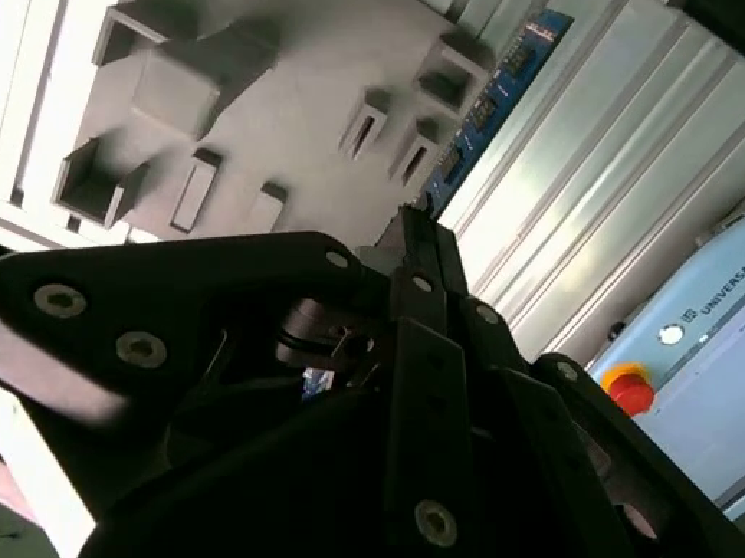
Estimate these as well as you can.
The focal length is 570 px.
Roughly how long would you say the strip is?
Best guess, 62 millimetres.
